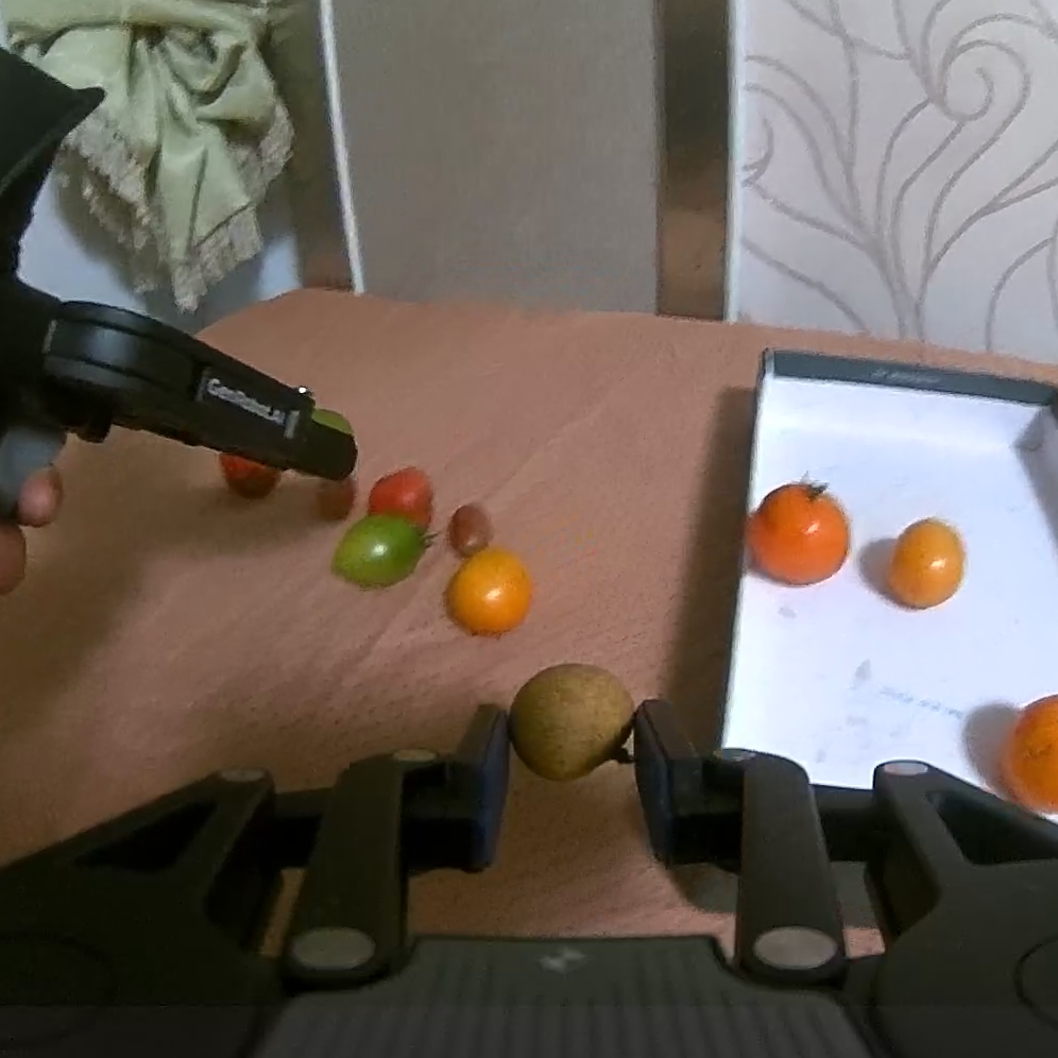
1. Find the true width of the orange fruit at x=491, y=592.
~1.2in
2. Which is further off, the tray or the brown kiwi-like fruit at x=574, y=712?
The tray
